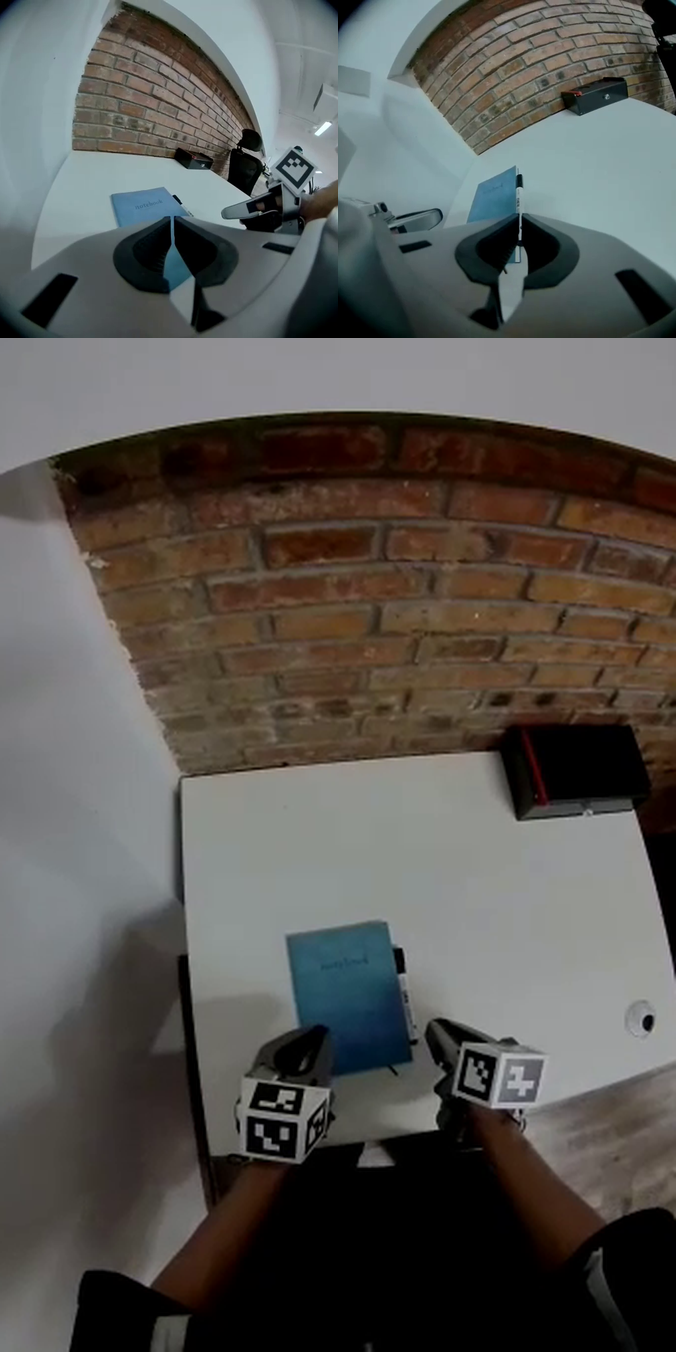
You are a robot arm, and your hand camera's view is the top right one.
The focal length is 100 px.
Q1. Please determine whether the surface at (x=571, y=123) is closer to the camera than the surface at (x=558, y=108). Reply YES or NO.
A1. YES.

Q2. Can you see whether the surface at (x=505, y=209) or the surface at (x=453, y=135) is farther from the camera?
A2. The surface at (x=453, y=135).

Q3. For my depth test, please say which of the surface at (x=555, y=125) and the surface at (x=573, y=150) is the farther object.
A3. The surface at (x=555, y=125).

